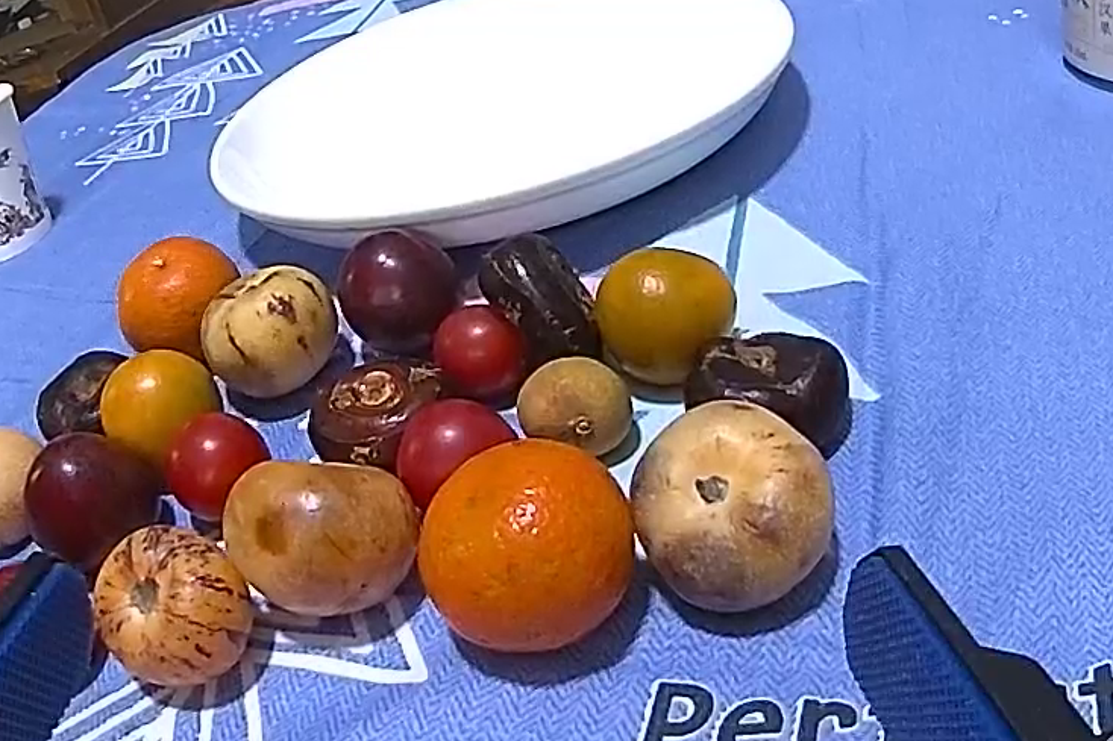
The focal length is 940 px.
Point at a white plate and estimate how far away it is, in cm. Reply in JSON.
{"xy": [519, 106], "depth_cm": 42.3}
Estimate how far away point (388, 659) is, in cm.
20.0
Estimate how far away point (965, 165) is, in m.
0.300
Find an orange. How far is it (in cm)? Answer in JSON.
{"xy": [526, 537], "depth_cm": 17.4}
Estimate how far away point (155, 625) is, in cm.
19.2
